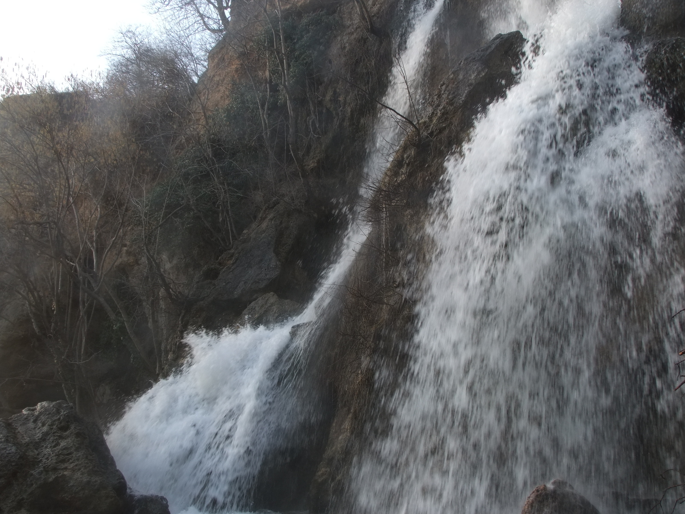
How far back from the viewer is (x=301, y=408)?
789 cm

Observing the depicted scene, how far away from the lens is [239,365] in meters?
9.60

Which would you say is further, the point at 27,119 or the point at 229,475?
the point at 27,119

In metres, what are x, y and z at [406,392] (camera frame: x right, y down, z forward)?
(0.79, 1.67, 6.48)

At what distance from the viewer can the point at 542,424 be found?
5195mm

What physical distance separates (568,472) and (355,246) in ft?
23.0

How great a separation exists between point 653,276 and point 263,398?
5.74m

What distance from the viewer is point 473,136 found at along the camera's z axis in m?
7.75

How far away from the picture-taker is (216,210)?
1559 centimetres

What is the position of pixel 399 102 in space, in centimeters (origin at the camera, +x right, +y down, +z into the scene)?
(137, -370, 1255)

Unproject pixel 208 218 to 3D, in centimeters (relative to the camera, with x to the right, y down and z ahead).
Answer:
(-396, -115, 1554)

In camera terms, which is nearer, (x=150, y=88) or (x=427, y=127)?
(x=427, y=127)

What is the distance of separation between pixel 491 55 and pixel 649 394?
5.76m

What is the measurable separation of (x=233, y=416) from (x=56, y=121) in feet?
27.4

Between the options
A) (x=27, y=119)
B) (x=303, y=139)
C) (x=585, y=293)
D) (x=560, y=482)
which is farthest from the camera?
(x=303, y=139)

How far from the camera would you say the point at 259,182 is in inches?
594

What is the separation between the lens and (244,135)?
16141 millimetres

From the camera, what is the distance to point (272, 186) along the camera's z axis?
14.4m

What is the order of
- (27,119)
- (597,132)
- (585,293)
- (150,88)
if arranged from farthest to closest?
(150,88) > (27,119) > (597,132) > (585,293)

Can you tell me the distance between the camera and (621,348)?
16.8ft

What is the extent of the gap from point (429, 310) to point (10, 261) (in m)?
8.51

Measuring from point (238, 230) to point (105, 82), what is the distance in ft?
24.7

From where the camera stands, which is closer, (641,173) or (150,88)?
(641,173)
